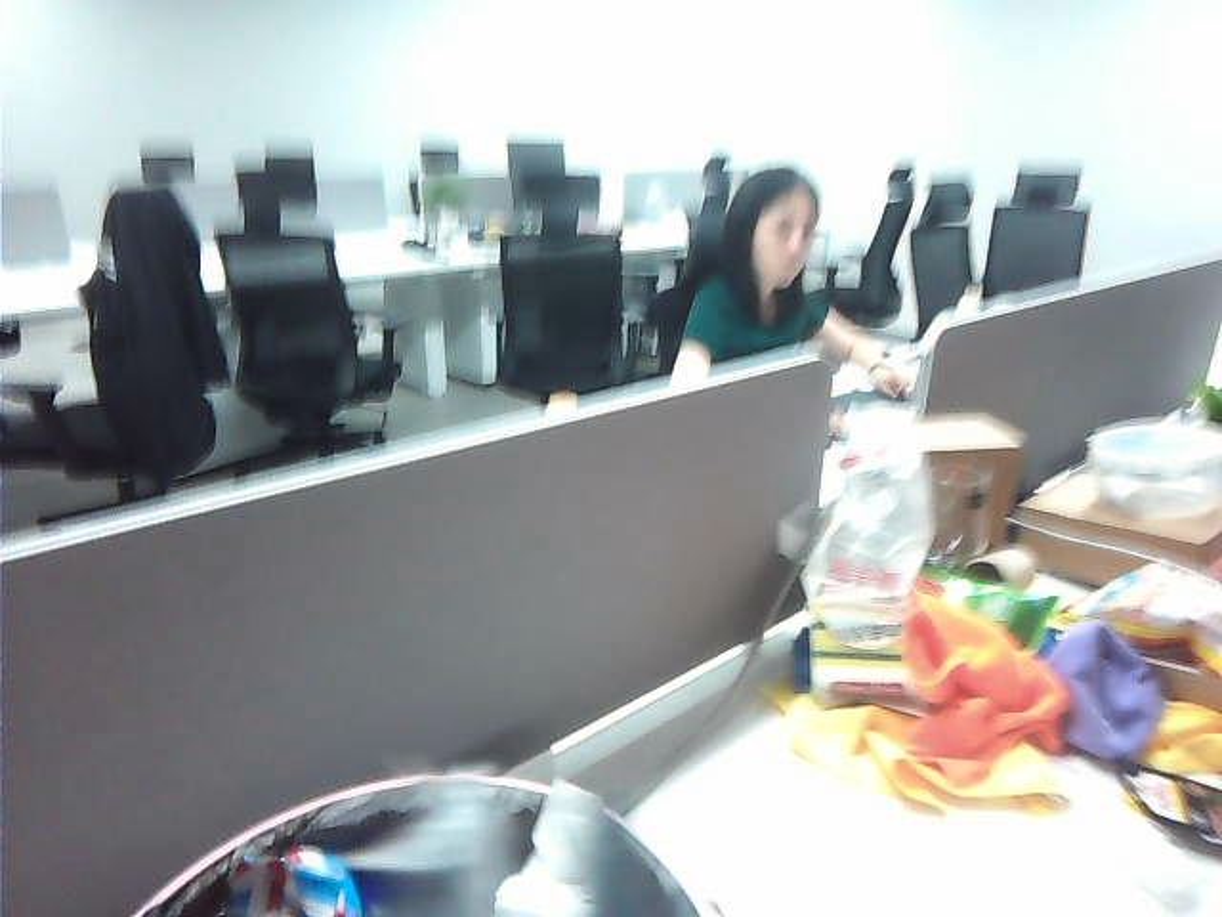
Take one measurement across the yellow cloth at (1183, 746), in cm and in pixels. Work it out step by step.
Actual size ≈ 6.7 cm
Edges: (1183, 702), (1183, 772)
Size in pixels = 772 − 702 = 70 px
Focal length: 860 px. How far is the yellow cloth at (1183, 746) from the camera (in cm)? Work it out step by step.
Distance = focal length × actual size ÷ size in pixels = 860 × 6.7 ÷ 70 = 82.3 cm
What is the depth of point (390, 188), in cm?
392.4
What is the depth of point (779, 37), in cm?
439.8
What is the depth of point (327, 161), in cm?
375.9
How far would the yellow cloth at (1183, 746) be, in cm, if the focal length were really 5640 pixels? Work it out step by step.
Distance = focal length × actual size ÷ size in pixels = 5640 × 6.7 ÷ 70 = 539.8 cm
